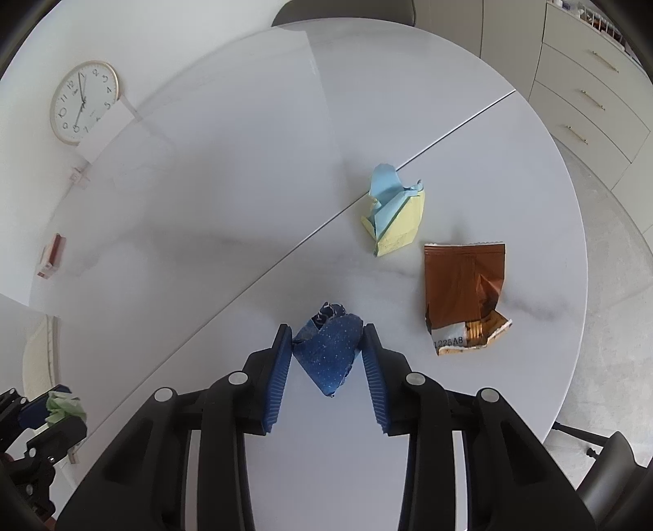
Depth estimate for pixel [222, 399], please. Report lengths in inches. 2.4 inches.
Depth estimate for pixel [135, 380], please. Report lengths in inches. 6.0 inches.
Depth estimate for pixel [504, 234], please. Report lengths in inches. 5.2 inches.
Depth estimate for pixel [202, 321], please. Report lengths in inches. 6.2 inches.
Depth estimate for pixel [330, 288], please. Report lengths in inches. 5.8 inches.
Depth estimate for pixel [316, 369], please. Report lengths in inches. 4.0 inches.
